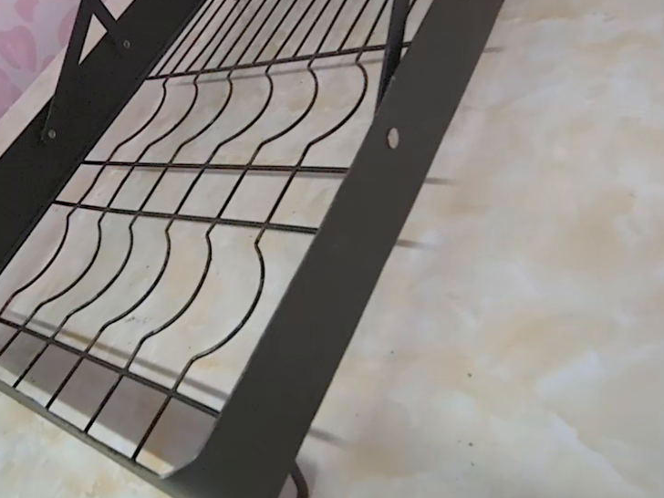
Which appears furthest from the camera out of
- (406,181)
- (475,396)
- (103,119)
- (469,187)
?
(103,119)

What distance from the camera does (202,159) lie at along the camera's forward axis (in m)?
0.39

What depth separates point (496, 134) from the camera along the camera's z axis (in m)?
0.32

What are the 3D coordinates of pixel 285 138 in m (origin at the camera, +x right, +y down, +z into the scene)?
(-0.031, -0.065, 0.378)

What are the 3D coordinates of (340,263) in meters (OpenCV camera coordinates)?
(0.001, 0.004, 0.239)

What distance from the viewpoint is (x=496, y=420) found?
237 mm

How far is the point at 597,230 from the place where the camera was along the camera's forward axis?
0.27 meters

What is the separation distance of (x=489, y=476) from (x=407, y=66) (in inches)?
5.92

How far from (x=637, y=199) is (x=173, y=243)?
233mm

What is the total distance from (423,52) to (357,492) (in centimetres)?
17.1

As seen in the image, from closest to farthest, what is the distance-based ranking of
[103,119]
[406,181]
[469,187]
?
[406,181] < [469,187] < [103,119]

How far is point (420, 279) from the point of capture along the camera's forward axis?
28.5 centimetres

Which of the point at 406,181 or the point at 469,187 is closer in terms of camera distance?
the point at 406,181

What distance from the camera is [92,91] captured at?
442 mm

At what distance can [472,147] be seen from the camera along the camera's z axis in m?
0.32

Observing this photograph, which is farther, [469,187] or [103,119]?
[103,119]

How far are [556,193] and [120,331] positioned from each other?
232mm

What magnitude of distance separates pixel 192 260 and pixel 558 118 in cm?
20.0

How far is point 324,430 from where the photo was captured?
25.9 cm

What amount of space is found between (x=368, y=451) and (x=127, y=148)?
0.933 ft

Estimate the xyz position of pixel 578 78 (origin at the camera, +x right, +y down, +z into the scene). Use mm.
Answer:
(115, -78, 318)

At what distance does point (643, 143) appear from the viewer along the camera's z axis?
0.926 feet
